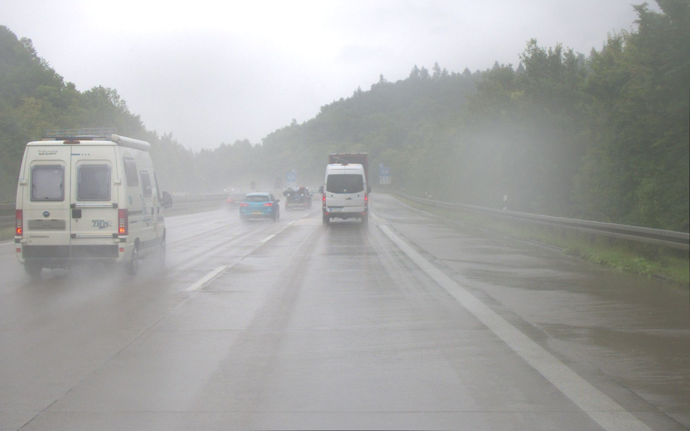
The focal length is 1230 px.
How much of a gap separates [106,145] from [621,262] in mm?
10469

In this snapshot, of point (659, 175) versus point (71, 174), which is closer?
point (71, 174)

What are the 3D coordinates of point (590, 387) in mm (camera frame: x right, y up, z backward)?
(1992, -1404, -9877)

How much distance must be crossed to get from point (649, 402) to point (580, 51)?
61.1 metres

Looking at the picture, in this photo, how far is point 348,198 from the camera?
52.0m

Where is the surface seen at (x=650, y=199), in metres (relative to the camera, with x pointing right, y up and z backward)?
(9.84, 0.36, -39.37)

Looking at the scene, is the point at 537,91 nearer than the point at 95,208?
No

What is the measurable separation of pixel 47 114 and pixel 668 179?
22890 mm

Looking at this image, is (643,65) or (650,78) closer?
(643,65)

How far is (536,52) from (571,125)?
579cm

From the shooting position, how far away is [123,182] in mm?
20080

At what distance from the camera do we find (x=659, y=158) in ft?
129

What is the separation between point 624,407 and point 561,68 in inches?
2451

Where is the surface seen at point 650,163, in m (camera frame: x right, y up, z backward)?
(9.87, 1.51, -39.51)

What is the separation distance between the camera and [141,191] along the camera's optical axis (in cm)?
2156

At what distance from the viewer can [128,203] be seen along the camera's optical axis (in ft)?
66.3

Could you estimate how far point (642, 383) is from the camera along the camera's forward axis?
10.2m

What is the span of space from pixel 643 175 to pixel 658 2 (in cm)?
769

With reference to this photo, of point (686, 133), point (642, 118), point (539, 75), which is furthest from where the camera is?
point (539, 75)

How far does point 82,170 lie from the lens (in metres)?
20.1

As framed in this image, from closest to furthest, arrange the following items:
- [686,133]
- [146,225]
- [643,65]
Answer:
1. [146,225]
2. [686,133]
3. [643,65]

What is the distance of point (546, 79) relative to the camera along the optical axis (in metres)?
68.5

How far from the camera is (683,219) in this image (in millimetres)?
34909
